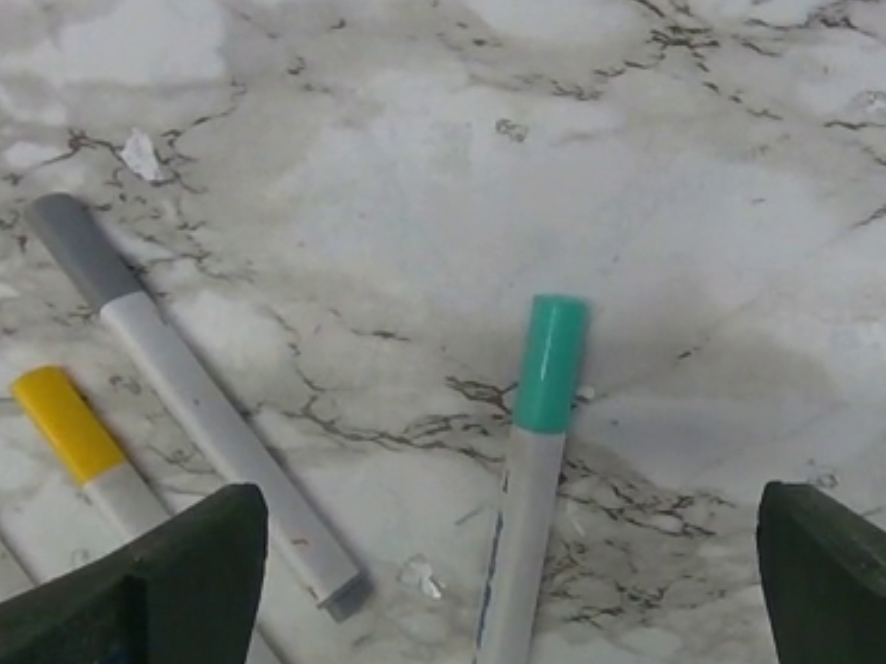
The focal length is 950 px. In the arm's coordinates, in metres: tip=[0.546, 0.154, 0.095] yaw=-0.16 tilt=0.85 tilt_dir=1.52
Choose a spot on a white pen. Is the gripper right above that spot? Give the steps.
White pen: pixel (68, 231)
Going straight down, the gripper lands at: (557, 455)
Gap right in the image: about -0.115 m
Gap up in the image: about 0.052 m
Image right, in the arm's axes = (cos(yaw), sin(yaw)) = (cos(-0.16), sin(-0.16)) = (0.987, -0.159)
Image up, in the arm's axes = (-sin(yaw), cos(yaw)) = (0.159, 0.987)
Move = gap right * image right + gap up * image up = -0.115 * (0.987, -0.159) + 0.052 * (0.159, 0.987) = (-0.105, 0.070) m
Target = tip + move = (0.546, 0.154) + (-0.105, 0.070) = (0.441, 0.224) m
Distance to move = sqrt((-0.105)^2 + 0.070^2) = 0.126 m
Lined up (within 0.02 m)? 0.126 >= 0.02, so no
